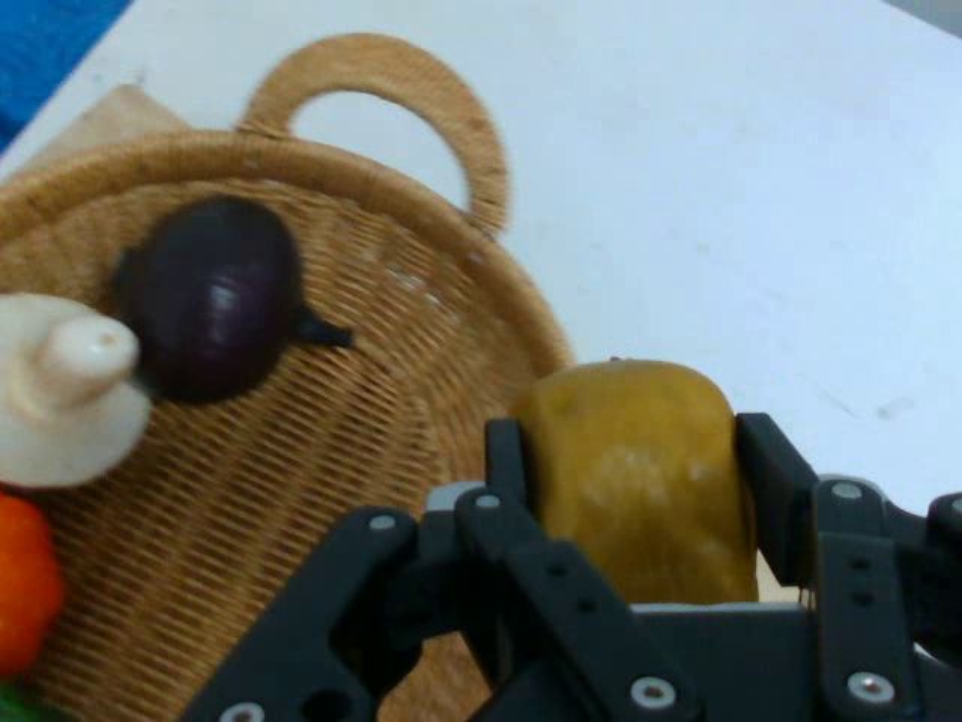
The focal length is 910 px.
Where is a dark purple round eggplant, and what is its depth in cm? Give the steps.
Position in the image: (208, 292)
Edges: (181, 209), (257, 384)
Span in pixels = sqrt((257 - 181)^2 + (384 - 209)^2) = 191 px
Actual span ≈ 6.9 cm
Depth = focal length * actual span / span in pixels = 910 * 6.9 / 191 = 32.9 cm
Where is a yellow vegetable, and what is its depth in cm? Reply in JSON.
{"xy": [629, 439], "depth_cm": 17.5}
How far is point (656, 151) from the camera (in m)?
0.481
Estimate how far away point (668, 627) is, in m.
0.116
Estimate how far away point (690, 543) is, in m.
0.169
